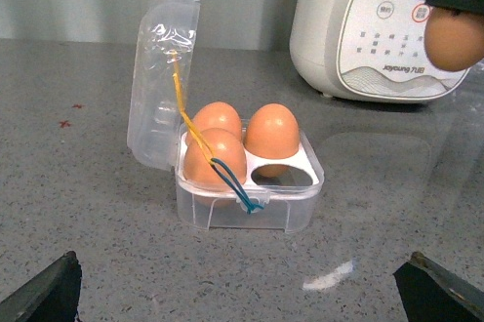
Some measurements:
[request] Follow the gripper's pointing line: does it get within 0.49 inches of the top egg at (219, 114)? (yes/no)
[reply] no
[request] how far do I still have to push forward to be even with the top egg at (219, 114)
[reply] 19.5 centimeters
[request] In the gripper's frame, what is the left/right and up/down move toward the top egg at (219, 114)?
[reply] 0.2 centimeters to the right, then 2.9 centimeters down
